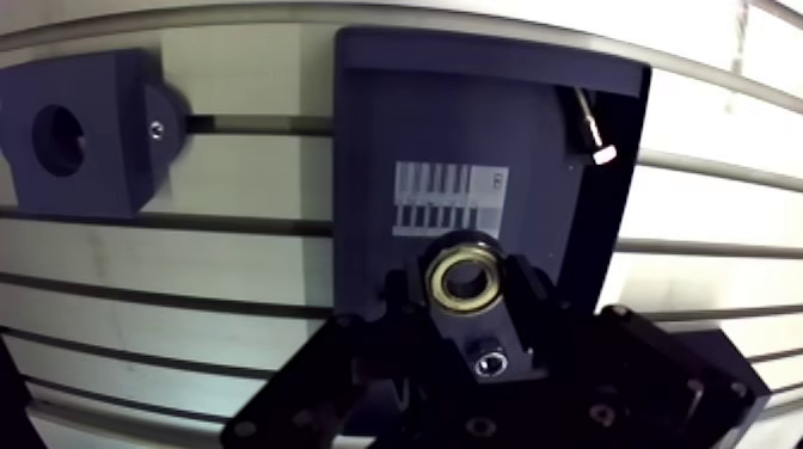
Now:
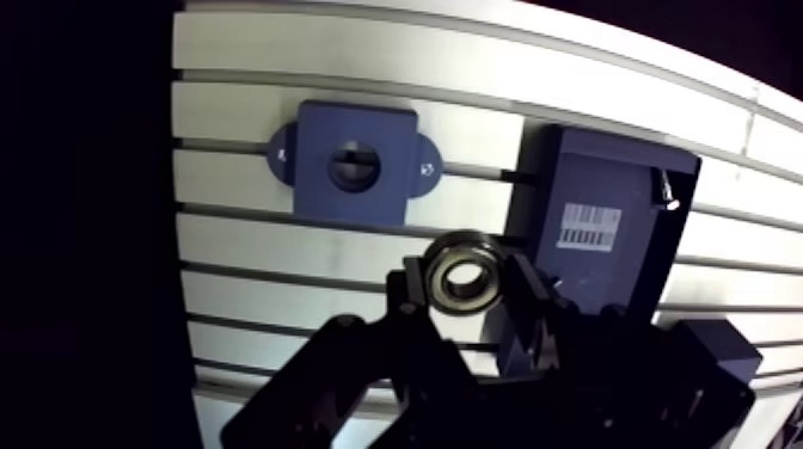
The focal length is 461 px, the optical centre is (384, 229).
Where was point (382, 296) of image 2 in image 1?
[165, 310]
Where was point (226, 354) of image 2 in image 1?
[45, 371]
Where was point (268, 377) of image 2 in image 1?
[89, 400]
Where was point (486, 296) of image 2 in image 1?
moved
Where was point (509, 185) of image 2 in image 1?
[294, 140]
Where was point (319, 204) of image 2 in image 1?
[38, 194]
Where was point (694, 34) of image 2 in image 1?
out of view
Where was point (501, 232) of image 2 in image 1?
[298, 216]
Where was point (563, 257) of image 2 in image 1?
[410, 251]
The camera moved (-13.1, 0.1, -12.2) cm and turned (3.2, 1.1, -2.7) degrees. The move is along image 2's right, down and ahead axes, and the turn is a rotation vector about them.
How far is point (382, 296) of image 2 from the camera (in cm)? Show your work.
Same point in image 1: (165, 310)
Lens distortion: too large to triangulate
Depth by eye ≈ 35.7 cm
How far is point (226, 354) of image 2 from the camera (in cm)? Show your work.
Same point in image 1: (45, 371)
Lens distortion: too large to triangulate
Depth by eye ≈ 37.8 cm
